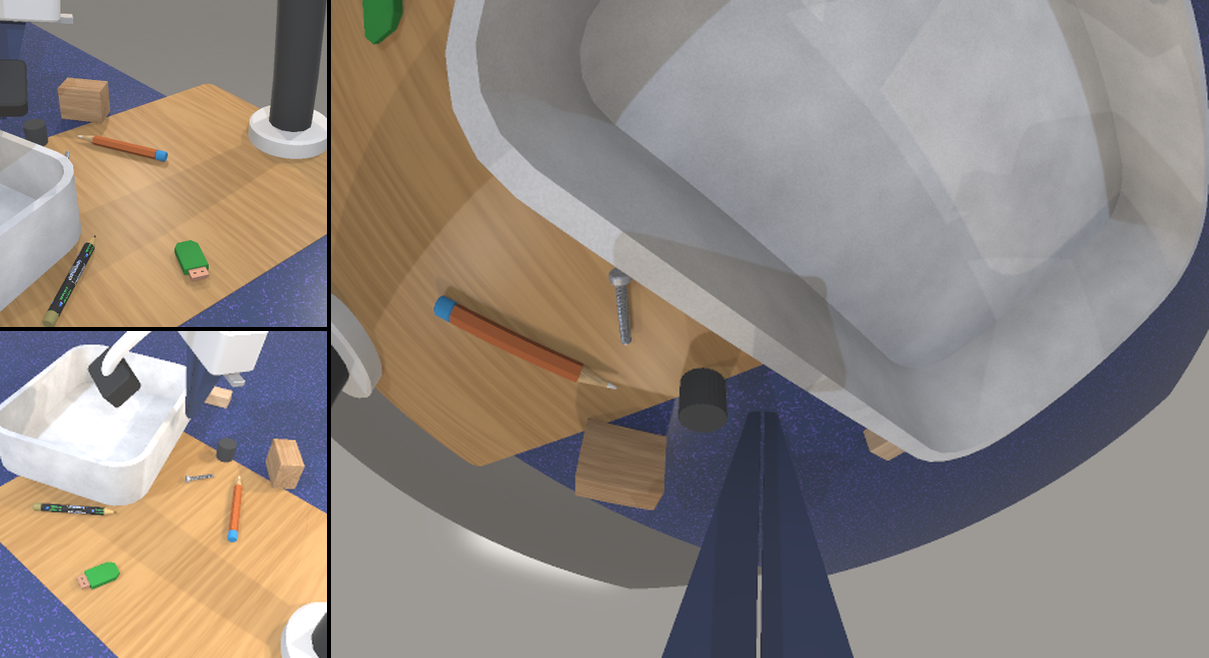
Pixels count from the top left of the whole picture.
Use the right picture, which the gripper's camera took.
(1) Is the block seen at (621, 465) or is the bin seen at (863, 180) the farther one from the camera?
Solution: block
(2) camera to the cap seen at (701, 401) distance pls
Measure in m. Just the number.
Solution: 0.164
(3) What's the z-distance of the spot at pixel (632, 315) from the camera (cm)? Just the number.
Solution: 15.5
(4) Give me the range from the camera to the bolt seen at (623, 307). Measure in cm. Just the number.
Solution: 14.3
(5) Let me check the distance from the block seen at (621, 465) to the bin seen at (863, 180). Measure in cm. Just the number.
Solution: 19.1
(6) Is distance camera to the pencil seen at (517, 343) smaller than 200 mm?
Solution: yep
